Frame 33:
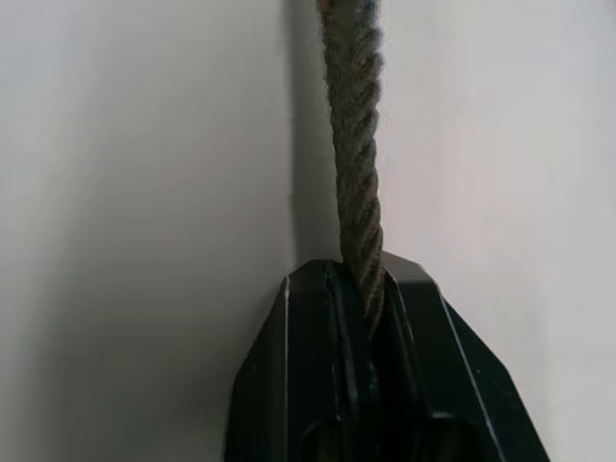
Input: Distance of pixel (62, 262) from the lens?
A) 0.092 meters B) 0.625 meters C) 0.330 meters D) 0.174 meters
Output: A) 0.092 meters
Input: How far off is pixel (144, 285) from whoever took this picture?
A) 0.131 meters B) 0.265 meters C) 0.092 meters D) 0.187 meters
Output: C) 0.092 meters
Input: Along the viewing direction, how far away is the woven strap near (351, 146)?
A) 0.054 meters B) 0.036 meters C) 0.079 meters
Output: C) 0.079 meters
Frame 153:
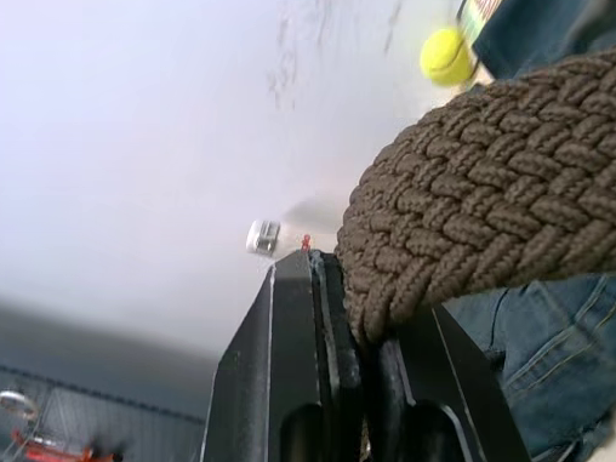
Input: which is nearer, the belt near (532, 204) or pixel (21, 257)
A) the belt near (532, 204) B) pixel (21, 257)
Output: A) the belt near (532, 204)
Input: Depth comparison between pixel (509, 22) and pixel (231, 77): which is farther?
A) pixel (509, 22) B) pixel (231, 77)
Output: B) pixel (231, 77)
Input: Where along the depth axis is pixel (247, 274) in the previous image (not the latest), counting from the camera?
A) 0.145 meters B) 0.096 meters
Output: B) 0.096 meters
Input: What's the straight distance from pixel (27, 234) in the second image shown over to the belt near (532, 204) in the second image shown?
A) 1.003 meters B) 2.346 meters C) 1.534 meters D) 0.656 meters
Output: A) 1.003 meters
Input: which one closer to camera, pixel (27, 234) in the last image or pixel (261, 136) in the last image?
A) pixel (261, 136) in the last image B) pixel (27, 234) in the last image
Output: A) pixel (261, 136) in the last image
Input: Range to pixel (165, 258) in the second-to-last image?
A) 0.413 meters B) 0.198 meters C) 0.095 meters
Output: C) 0.095 meters
